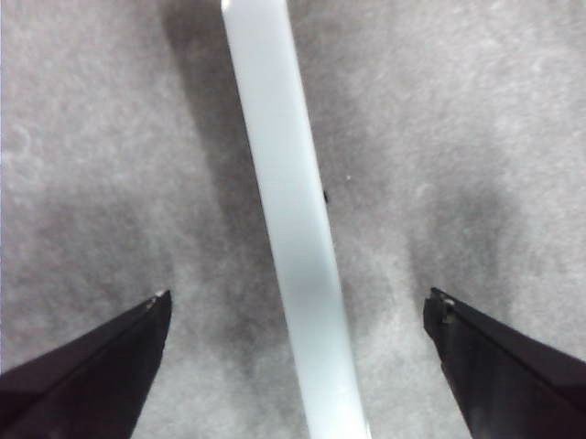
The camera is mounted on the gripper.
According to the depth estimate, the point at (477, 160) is 153 mm from the camera.
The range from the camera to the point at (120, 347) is 99 mm.
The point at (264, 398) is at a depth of 143 mm.
